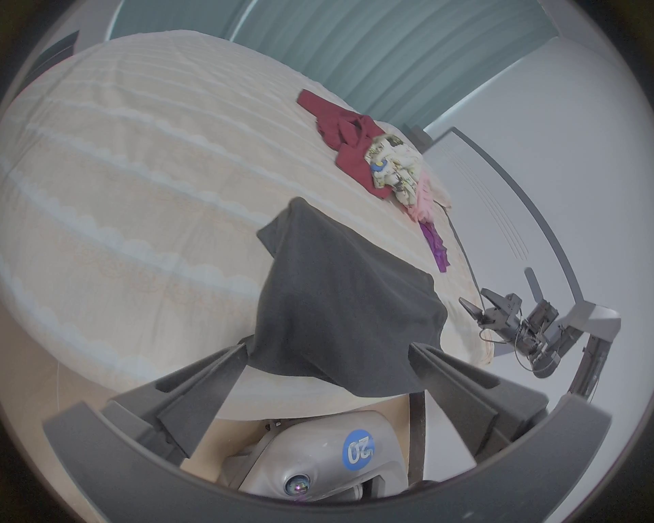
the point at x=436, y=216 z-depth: 30 inches
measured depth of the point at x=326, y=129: 14 inches
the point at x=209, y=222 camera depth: 5 inches
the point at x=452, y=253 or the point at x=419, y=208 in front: the point at x=419, y=208
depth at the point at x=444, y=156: 39 inches
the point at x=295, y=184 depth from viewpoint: 9 inches
